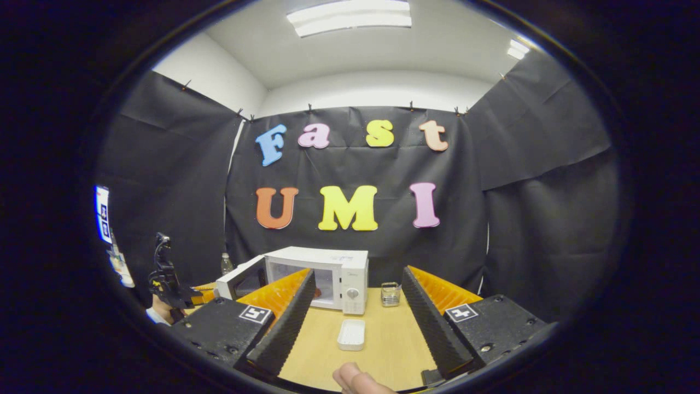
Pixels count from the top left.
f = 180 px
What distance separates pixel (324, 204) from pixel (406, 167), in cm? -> Roughly 58.5 centimeters
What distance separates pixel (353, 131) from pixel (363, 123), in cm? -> Roughly 10.5 centimeters
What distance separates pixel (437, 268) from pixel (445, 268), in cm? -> Roughly 5.2 centimeters
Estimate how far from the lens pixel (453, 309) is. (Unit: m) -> Roughly 0.065 meters
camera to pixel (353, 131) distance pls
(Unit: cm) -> Roughly 115.0 centimeters
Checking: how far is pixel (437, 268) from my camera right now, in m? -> Roughly 0.911 meters
